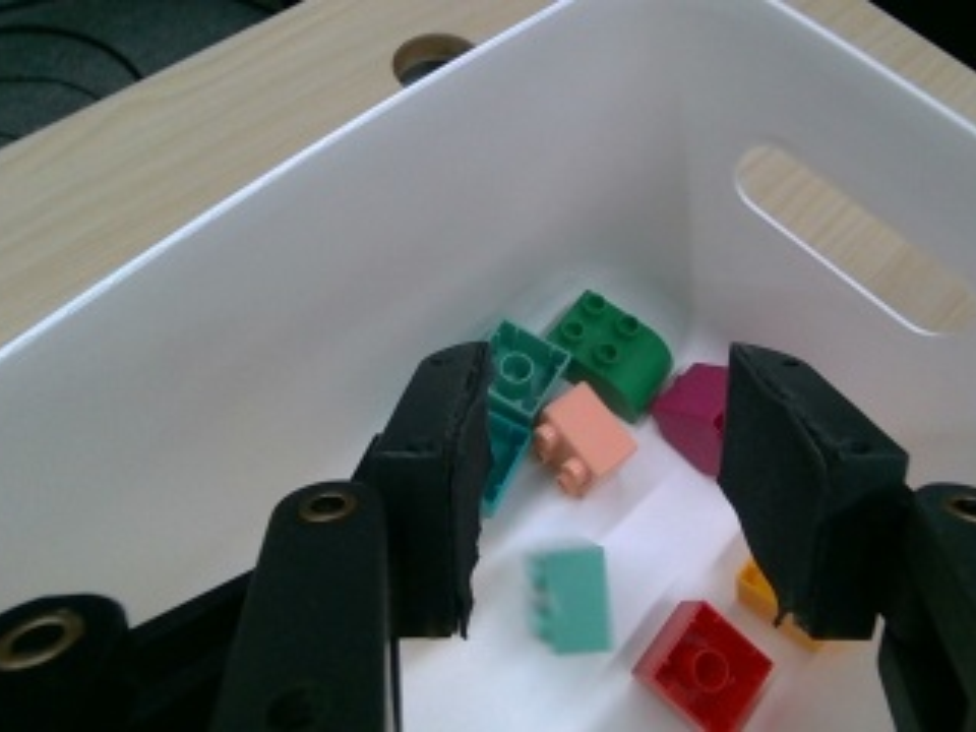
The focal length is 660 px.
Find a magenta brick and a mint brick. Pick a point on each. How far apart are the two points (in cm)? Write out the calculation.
Magenta brick: at (696, 416), depth ≈ 24.6 cm
Mint brick: at (571, 599), depth ≈ 23.0 cm
Offset across the image ≈ 7.8 cm
Depth offset = 24.6 − 23.0 = 1.6 cm
Total distance = √(offset across the image² + depth offset²) = √(7.8² + 1.6²) = 8.0 cm
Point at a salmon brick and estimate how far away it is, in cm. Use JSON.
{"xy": [587, 440], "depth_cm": 23.3}
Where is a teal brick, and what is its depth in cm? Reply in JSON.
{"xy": [516, 379], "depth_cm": 26.0}
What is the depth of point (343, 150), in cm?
14.2
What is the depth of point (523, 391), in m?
0.25
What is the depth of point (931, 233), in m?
0.18
